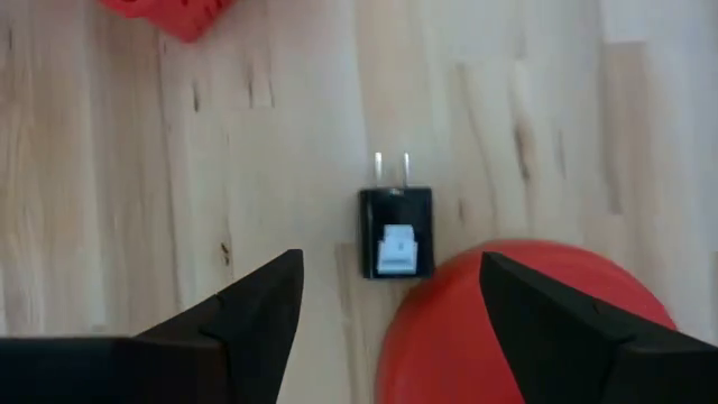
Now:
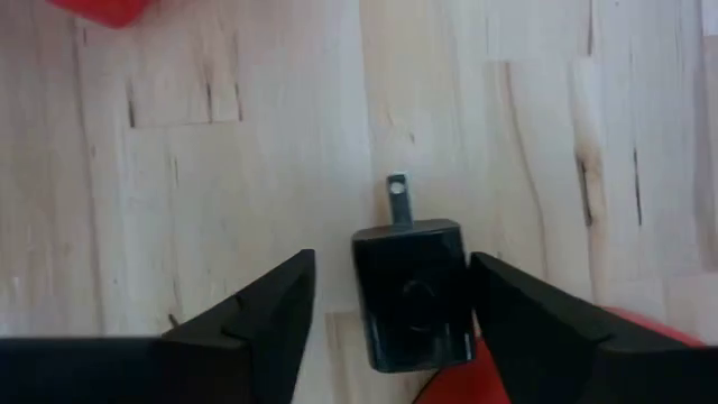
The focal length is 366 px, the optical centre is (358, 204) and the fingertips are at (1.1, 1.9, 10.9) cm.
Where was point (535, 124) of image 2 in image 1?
[484, 110]
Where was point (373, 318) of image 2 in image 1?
[369, 246]
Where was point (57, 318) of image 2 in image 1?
[143, 246]
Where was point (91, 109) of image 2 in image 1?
[168, 99]
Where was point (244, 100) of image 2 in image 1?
[275, 92]
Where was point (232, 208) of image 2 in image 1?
[267, 168]
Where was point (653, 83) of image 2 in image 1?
[569, 78]
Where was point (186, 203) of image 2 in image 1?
[235, 164]
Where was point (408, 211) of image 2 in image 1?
[394, 172]
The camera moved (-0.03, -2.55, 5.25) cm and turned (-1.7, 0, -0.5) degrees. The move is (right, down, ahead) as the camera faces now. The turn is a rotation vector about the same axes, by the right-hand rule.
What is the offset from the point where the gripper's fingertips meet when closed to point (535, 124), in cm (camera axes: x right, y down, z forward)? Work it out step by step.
Same point in image 1: (484, 110)
Lens distortion: small
Without the rotation = (484, 110) rotated by (1.7, 0, 0.5) degrees = (486, 99)
Shift in x = 486 − 535 = -49 px
Pixels from centre = 486 − 358 = 128 px
Depth = (focal length × move right − pixels from centre × move ahead) ÷ shift = (366 × (-0.03) − 128 × 5.25) ÷ (-49) = (-10.98 − 672) ÷ (-49) = -682.98 ÷ (-49) = 13.9 cm
Right of the camera = (x − centre x) × depth ÷ focal length = (535 − 358) × 13.9 ÷ 366 = 6.7 cm
Down from the camera = (y − centre y) × depth ÷ focal length = (124 − 204) × 13.9 ÷ 366 = -3.0 cm
Offset = (right, down, depth) − fingertips = (6.7, -3.0, 13.9) − (1.1, 1.9, 10.9) = (5.6, -4.9, 3.0) cm
Between the fingers? no
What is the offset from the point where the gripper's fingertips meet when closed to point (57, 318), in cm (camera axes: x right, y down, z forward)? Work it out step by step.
Same point in image 1: (143, 246)
Lens distortion: small
Without the rotation = (143, 246) rotated by (1.7, 0, 0.5) degrees = (143, 233)
Shift in x = 143 − 57 = 86 px
Pixels from centre = 143 − 358 = -215 px
Depth = (focal length × move right − pixels from centre × move ahead) ÷ shift = (366 × (-0.03) − (-215) × 5.25) ÷ 86 = (-10.98 − (-1128.75)) ÷ 86 = 1117.77 ÷ 86 = 13.0 cm
Right of the camera = (x − centre x) × depth ÷ focal length = (57 − 358) × 13.0 ÷ 366 = -10.7 cm
Down from the camera = (y − centre y) × depth ÷ focal length = (318 − 204) × 13.0 ÷ 366 = 4.0 cm
Offset = (right, down, depth) − fingertips = (-10.7, 4.0, 13.0) − (1.1, 1.9, 10.9) = (-11.8, 2.1, 2.1) cm
Between the fingers? no
